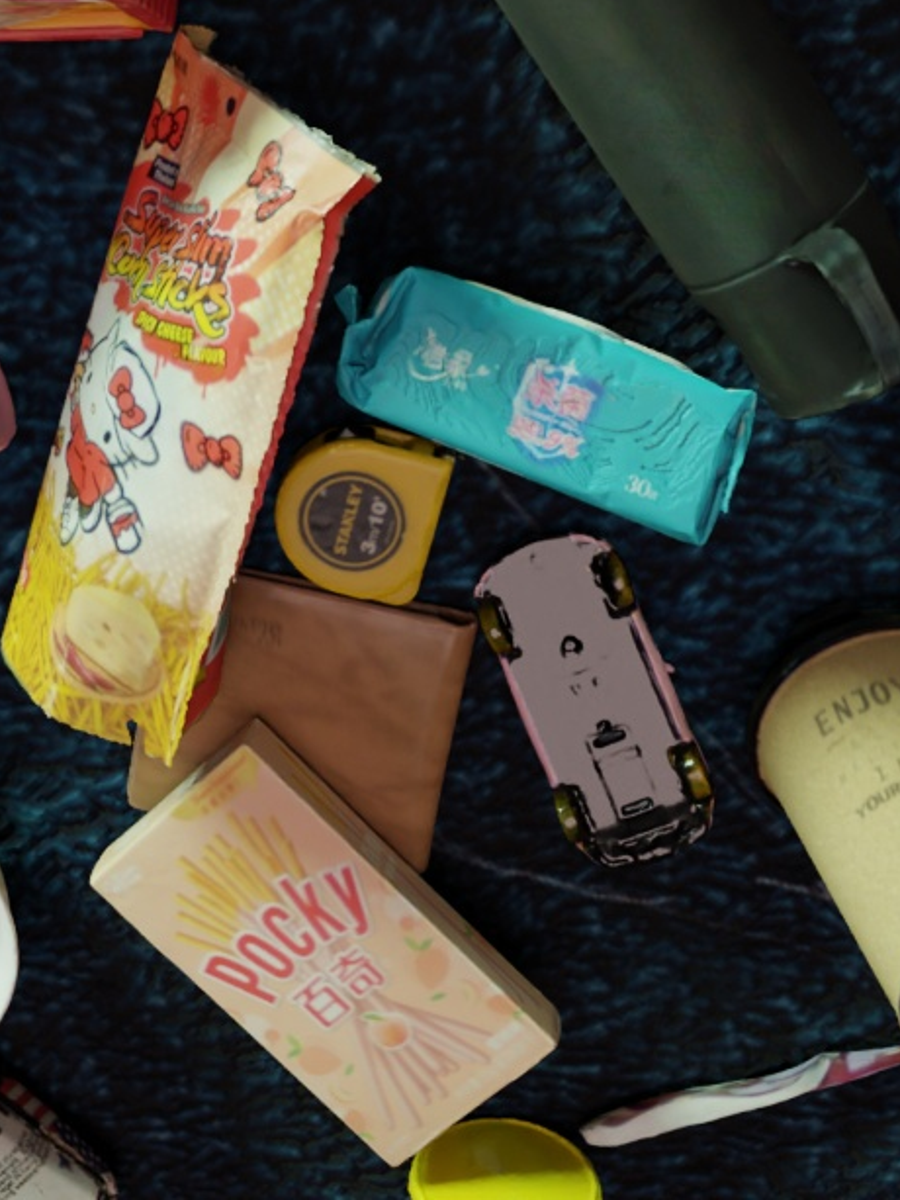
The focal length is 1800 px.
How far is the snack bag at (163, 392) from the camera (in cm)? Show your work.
Edges: (276, 106), (70, 729)
Physical size ≈ 20.4 cm
Apparent size = sqrt((276 - 70)^2 + (729 - 106)^2) = 656 px
Distance from the camera = focal length * physical size / apparent size = 1800 * 20.4 / 656 = 56.0 cm
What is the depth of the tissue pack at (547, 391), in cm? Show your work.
Edges: (337, 303), (741, 465)
Physical size ≈ 13.4 cm
Apparent size = sqrt((741 - 337)^2 + (465 - 303)^2) = 435 px
Distance from the camera = focal length * physical size / apparent size = 1800 * 13.4 / 435 = 55.4 cm
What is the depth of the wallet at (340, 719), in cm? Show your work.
Edges: (133, 750), (437, 814)
Physical size ≈ 11.1 cm
Apparent size = sqrt((437 - 133)^2 + (814 - 750)^2) = 311 px
Distance from the camera = focal length * physical size / apparent size = 1800 * 11.1 / 311 = 64.2 cm
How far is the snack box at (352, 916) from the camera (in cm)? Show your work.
Edges: (169, 792), (485, 1103)
Physical size ≈ 15.9 cm
Apparent size = sqrt((485 - 169)^2 + (1103 - 792)^2) = 443 px
Distance from the camera = focal length * physical size / apparent size = 1800 * 15.9 / 443 = 64.6 cm
